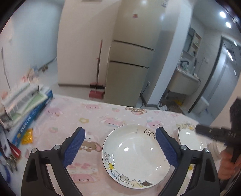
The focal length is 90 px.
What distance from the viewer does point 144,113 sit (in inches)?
15.34

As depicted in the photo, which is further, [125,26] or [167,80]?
[167,80]

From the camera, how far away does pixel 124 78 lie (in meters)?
1.155

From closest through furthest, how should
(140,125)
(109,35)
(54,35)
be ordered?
1. (140,125)
2. (109,35)
3. (54,35)

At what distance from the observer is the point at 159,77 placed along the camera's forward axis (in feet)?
4.267

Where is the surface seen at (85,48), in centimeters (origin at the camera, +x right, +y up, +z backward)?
(-54.6, 83.0, -120.0)

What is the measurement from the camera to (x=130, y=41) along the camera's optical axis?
0.867 metres

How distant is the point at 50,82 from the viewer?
1600 millimetres

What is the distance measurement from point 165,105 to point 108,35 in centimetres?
175.0

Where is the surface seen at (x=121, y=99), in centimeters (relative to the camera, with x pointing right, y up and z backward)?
(1.0, 3.1, -137.1)

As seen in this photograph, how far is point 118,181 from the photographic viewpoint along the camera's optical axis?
0.520 ft

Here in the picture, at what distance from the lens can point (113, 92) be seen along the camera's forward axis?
1272mm

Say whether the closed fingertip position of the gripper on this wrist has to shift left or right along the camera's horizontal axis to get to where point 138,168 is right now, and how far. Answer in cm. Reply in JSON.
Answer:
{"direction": "right", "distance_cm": 5.0}

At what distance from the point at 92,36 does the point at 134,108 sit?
1317mm

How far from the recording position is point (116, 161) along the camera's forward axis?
0.690ft

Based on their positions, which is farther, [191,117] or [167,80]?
[191,117]

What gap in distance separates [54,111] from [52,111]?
0.45 inches

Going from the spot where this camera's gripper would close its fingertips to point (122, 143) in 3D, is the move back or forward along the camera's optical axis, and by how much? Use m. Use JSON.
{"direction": "forward", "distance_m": 0.129}

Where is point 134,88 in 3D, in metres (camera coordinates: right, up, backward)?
(0.201, 0.183, -1.276)

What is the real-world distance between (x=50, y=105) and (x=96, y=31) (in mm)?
1307

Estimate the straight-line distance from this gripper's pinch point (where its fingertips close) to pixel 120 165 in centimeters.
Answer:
15.2

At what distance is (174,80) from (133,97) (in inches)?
32.35

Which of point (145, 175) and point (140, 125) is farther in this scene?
point (140, 125)

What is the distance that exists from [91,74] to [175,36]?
1464 millimetres

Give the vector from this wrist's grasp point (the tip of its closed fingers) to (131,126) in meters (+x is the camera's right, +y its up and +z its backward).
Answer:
(0.037, -0.047, -0.171)

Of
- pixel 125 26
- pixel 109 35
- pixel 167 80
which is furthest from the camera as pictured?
pixel 167 80

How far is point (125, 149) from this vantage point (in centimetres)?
24.6
